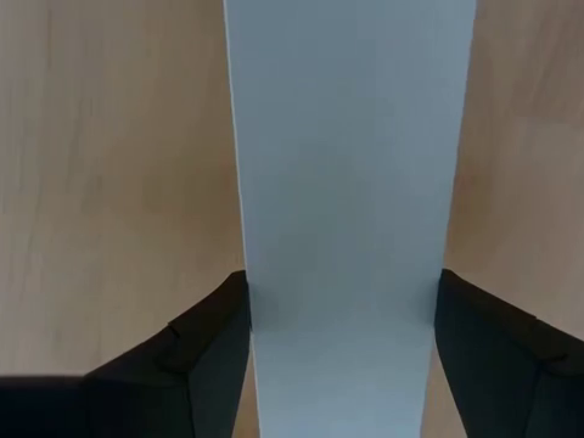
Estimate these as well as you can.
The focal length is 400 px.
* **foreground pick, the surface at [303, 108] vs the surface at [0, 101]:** the surface at [303, 108]
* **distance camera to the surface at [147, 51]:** 4.8 in
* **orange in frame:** 0
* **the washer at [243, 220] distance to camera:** no washer in view
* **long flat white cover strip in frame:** 1
